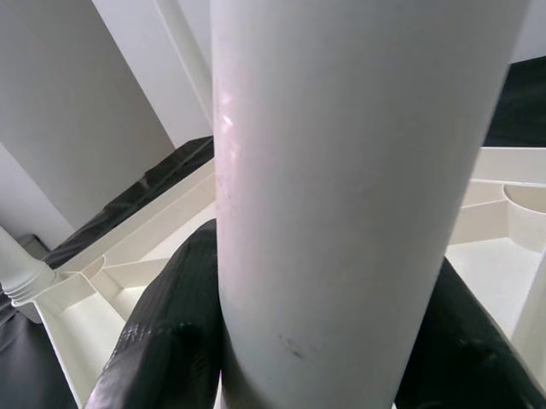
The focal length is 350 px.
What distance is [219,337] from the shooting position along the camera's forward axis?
62mm

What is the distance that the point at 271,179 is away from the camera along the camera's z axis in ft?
0.178

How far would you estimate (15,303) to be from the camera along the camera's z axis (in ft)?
1.248

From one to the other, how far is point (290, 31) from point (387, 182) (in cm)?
2.7

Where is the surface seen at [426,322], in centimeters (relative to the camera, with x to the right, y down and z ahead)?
(2.7, 2.2, 6.0)

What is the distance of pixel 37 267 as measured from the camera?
0.397 metres

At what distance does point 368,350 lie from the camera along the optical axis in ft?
0.183

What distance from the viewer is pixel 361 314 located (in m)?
0.054

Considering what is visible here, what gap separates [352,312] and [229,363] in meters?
0.026

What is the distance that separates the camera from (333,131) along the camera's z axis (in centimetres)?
5.3

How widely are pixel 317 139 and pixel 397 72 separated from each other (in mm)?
15

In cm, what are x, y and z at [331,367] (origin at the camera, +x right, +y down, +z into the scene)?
(1.0, 2.8, 5.6)

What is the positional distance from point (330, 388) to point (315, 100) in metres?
0.047

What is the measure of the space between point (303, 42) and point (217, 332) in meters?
0.049

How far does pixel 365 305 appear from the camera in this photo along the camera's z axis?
2.11 inches

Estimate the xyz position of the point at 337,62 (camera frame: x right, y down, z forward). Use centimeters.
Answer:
(0.9, -2.0, 4.9)

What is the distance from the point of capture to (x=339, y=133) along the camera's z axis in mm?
52
